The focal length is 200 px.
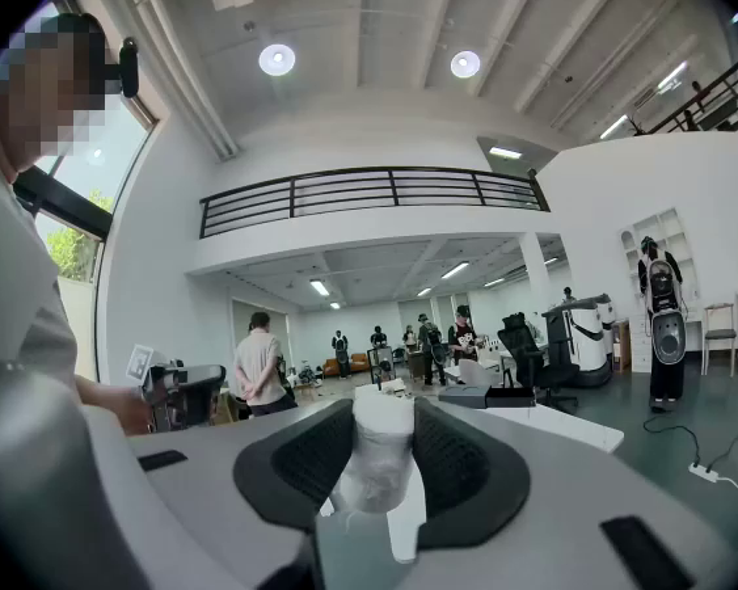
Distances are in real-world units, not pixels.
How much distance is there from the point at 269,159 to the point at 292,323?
16.303 ft

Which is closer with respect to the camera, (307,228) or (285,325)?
(307,228)

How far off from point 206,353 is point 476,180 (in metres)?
5.332

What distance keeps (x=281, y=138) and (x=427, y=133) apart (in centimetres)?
276.8

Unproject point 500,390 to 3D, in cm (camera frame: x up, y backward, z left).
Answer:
(-47.2, -80.4, -64.7)

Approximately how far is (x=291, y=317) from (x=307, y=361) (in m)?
1.563

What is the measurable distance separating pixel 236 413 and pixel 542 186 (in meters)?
7.046

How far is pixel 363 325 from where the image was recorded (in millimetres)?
6524

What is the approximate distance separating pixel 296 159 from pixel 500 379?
4155mm

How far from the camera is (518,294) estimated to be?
5.897 m

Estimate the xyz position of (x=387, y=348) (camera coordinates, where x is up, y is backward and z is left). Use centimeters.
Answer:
(-136.0, -493.4, -46.2)

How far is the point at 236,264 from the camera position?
2544 millimetres

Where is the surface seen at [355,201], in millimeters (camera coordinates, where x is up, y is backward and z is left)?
(1407, -2835, 208)

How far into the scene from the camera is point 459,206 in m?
2.632

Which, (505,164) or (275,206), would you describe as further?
(505,164)

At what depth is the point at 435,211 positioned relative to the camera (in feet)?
8.532

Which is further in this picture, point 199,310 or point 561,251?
point 561,251

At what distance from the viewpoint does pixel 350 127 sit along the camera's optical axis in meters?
3.062

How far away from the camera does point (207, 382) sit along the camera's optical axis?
24.5cm

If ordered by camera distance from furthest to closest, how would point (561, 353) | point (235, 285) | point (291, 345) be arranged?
1. point (291, 345)
2. point (235, 285)
3. point (561, 353)

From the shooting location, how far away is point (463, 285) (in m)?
6.276

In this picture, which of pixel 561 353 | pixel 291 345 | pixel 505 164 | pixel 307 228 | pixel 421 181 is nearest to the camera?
pixel 561 353

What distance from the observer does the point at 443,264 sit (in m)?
4.655
